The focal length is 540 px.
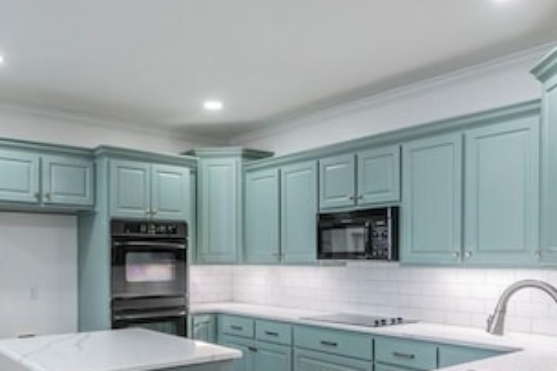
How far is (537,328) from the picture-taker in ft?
11.9

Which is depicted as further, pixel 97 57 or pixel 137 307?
pixel 137 307

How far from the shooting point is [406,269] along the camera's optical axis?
4424mm

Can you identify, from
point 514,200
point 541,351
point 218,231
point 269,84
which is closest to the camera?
point 541,351

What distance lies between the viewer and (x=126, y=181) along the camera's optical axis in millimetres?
4681

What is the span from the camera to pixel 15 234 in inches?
180

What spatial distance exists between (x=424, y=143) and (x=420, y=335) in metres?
1.37

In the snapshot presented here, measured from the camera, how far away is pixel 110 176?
458 centimetres

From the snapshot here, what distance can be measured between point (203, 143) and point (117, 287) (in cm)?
219

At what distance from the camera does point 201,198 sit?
5305mm

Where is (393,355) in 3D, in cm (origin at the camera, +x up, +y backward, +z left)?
(-116, -364, -77)

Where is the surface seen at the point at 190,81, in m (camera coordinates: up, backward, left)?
(0.77, -4.22, 0.68)

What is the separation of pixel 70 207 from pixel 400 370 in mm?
2952

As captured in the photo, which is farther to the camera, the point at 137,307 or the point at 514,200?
the point at 137,307

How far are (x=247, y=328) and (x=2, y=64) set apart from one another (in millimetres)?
2854

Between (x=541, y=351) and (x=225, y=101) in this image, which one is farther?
(x=225, y=101)

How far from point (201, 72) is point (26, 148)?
158 cm

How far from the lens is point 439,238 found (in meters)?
3.87

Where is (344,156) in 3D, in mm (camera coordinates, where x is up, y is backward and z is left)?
(217, -4555, -521)

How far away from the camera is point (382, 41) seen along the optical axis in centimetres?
360

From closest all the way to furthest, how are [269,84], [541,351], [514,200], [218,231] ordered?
[541,351]
[514,200]
[269,84]
[218,231]

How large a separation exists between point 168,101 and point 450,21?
237 centimetres

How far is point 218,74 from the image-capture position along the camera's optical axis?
4.10m
